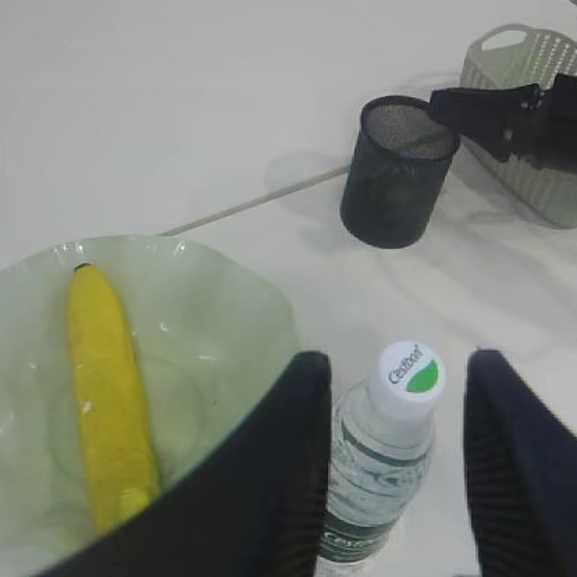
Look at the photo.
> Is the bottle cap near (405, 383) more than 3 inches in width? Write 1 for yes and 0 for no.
0
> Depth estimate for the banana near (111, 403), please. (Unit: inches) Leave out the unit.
15.5
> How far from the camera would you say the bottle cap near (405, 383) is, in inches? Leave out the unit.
11.4
